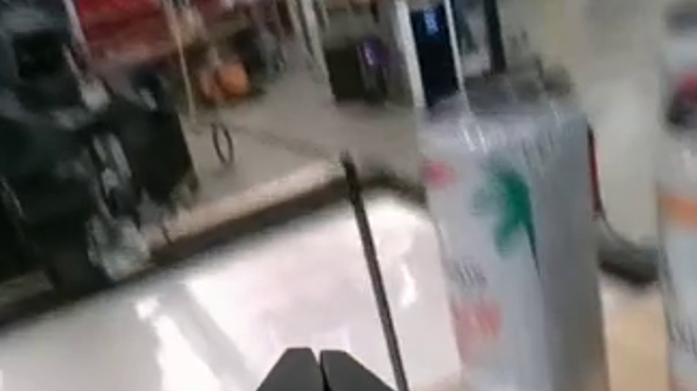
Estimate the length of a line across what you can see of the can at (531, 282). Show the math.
Real size: about 5.5 cm
Edges: (449, 289), (597, 277)
Size in pixels = sqrt((597 - 449)^2 + (289 - 277)^2) = 148 px
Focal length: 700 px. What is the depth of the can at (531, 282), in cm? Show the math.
Depth = focal length * real size / size in pixels = 700 * 5.5 / 148 = 26.0 cm
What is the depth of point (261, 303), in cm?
65.3
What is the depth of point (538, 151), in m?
0.24
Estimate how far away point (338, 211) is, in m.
0.84
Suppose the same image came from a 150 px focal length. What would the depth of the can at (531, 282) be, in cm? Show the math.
Depth = focal length * real size / size in pixels = 150 * 5.5 / 148 = 5.6 cm
